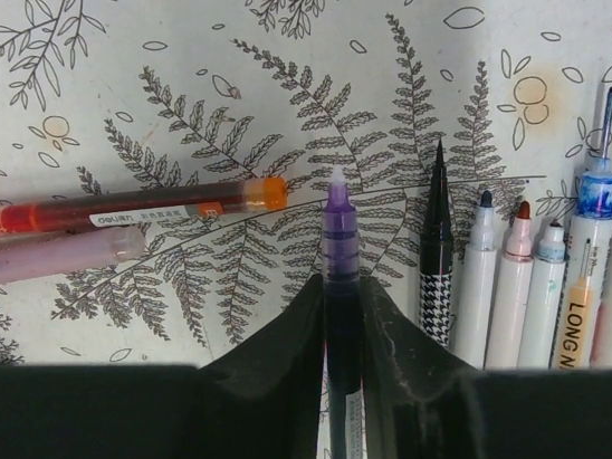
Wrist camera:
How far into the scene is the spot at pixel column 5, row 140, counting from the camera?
0.16 m.
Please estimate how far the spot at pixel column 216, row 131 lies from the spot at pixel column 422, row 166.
0.06 m.
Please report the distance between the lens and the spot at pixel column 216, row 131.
0.15 m.
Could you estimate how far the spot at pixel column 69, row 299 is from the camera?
0.17 m.
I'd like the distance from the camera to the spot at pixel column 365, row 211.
0.15 m.
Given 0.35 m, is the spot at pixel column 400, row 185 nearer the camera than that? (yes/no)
Yes.
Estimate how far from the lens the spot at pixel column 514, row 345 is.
0.14 m.
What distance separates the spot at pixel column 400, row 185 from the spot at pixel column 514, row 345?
0.06 m.
